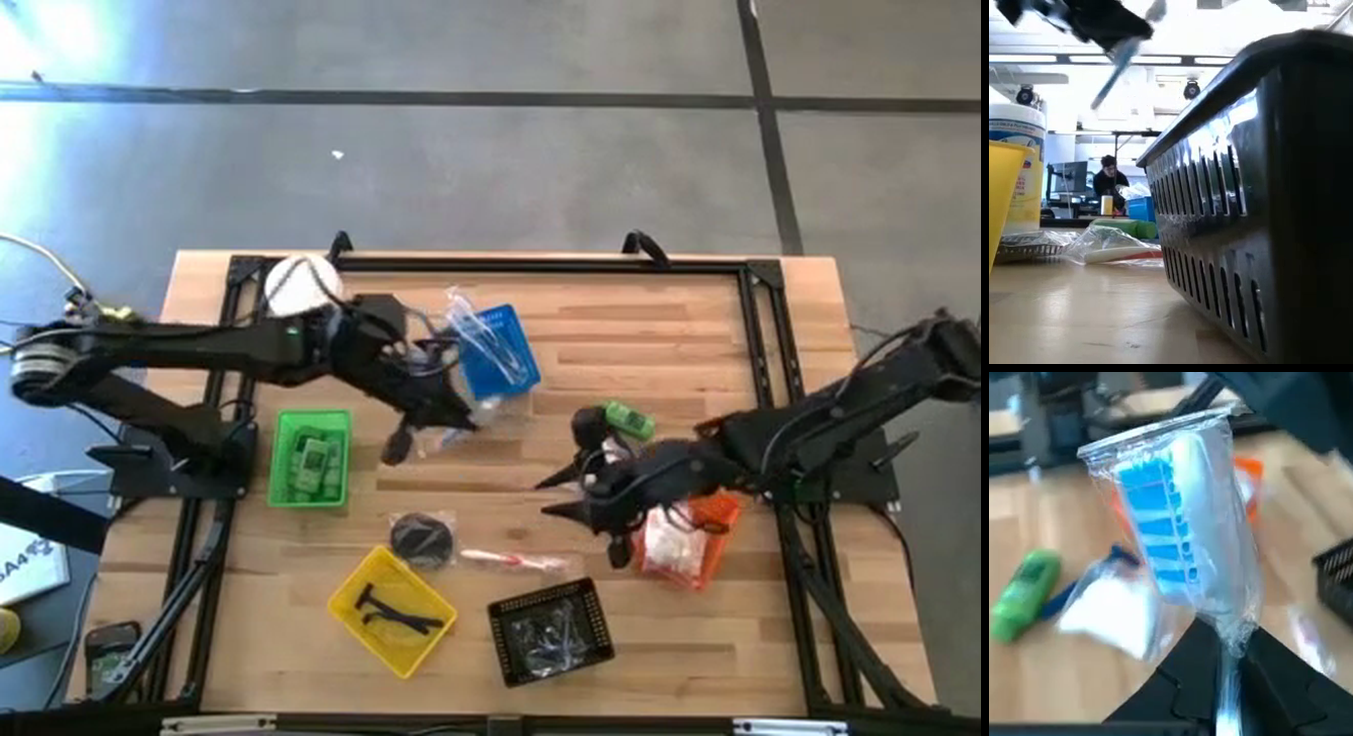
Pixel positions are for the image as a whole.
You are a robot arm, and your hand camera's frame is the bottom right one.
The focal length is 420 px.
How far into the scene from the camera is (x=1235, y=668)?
0.290 feet

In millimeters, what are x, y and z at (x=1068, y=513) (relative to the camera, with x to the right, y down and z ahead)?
(-123, -48, 511)

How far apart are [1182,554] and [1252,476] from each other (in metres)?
0.399

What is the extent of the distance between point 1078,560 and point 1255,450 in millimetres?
323

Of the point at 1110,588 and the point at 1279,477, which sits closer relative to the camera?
the point at 1110,588

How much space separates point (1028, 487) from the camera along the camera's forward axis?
549mm

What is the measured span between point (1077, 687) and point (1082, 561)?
0.491 ft

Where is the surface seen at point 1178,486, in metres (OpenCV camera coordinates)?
(0.002, -0.014, 0.088)

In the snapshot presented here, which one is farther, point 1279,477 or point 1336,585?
point 1279,477

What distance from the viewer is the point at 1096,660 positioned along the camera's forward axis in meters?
0.368

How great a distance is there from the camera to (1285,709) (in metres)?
0.061

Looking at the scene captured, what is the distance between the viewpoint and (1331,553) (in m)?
0.394

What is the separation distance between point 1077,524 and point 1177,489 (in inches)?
16.69

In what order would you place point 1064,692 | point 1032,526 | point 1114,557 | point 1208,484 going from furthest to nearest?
point 1032,526
point 1114,557
point 1064,692
point 1208,484

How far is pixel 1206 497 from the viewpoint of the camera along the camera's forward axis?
0.089m

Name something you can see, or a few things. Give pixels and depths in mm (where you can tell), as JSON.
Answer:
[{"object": "white sachet", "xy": [1112, 607], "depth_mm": 377}, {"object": "clear wrapper", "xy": [1183, 512]}, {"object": "green bottle", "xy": [1024, 593], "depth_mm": 389}]

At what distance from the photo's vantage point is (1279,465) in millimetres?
592

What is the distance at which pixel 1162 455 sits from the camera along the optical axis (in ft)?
0.286
